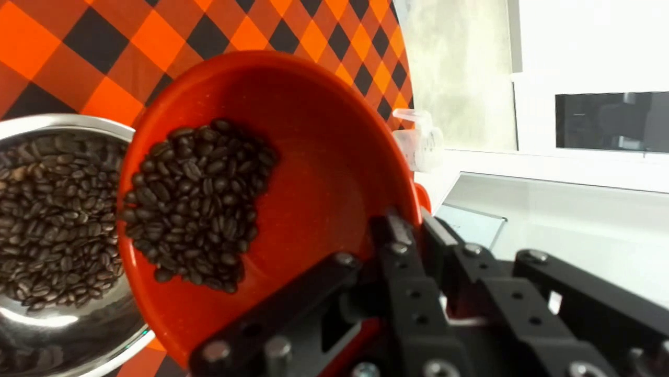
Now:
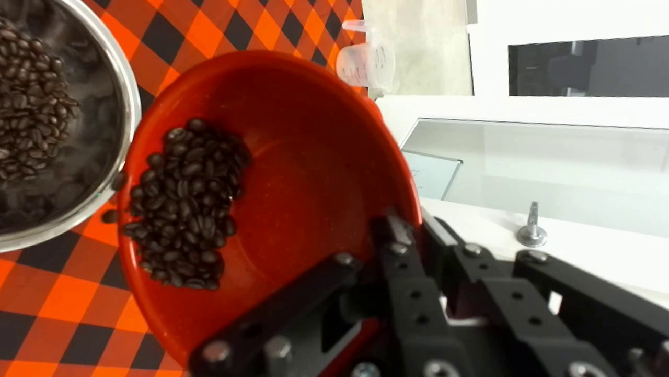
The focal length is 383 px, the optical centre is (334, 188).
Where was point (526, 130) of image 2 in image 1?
[576, 190]
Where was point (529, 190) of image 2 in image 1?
[581, 256]
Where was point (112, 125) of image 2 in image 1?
hidden
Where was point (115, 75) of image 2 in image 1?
hidden
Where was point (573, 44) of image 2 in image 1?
[624, 94]
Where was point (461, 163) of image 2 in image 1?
[506, 221]
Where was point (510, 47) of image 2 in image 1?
[557, 96]
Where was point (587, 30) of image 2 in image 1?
[641, 81]
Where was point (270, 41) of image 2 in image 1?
hidden
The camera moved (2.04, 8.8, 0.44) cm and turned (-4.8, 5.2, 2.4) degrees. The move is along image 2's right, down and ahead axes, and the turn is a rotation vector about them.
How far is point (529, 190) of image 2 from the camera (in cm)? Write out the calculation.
In image 1: (581, 256)
Lens distortion: small
Without the rotation = (581, 256) rotated by (4.8, -5.2, -2.4) degrees = (534, 212)
Parallax in y = 212 − 190 = 22 px
Pixels from centre = 212 − 188 = 24 px
Depth = (focal length × move down − pixels from centre × move ahead) / parallax = (383 × 8.8 − 24 × 0.44) / 22 = (3370.4 − 10.56) / 22 = 3359.84 / 22 = 152.7 cm
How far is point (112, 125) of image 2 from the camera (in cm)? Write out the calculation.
In image 1: hidden, so can't triangulate
Depth by eye ≈ 34.3 cm
